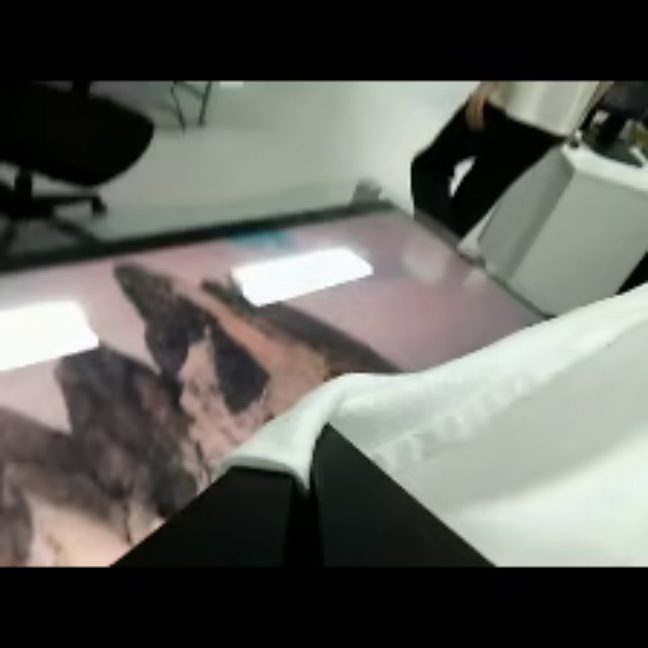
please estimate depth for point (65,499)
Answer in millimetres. That's 713 millimetres.
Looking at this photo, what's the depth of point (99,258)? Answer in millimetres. Somewhere near 1079 millimetres.
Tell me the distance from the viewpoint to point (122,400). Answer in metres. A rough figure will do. The camera is 0.85 metres from point (122,400).
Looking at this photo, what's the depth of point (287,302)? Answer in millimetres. I'd estimate 1128 millimetres.
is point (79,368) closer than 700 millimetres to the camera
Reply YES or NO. NO
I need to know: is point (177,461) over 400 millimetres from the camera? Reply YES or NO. YES
